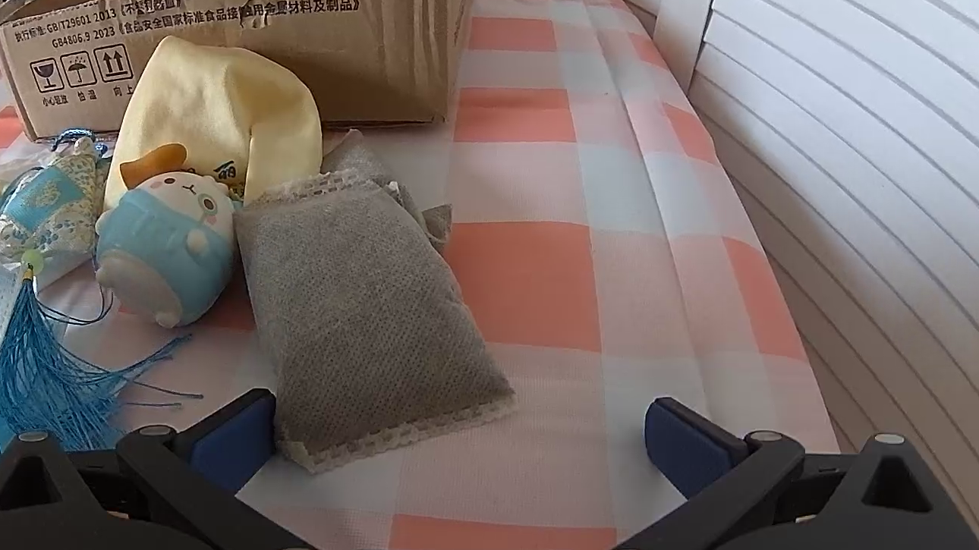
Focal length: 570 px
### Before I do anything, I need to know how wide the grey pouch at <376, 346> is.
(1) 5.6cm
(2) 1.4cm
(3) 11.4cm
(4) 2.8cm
(1)

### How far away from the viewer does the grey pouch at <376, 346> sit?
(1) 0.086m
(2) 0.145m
(2)

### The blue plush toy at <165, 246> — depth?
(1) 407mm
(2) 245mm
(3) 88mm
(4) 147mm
(4)

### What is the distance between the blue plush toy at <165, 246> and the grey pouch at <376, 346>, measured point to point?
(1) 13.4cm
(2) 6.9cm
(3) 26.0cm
(2)

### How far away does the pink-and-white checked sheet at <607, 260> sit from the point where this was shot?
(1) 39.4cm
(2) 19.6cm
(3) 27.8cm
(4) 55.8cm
(2)

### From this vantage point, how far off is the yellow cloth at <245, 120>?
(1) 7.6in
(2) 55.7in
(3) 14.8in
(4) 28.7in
(1)

